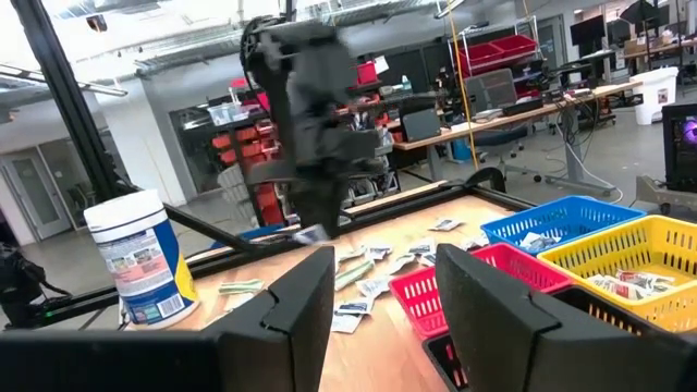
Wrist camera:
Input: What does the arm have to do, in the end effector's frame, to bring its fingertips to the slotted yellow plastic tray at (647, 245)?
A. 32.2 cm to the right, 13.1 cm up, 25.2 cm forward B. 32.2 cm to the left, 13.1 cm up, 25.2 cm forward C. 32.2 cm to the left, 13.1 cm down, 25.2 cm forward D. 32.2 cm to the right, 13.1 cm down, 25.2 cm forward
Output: D.
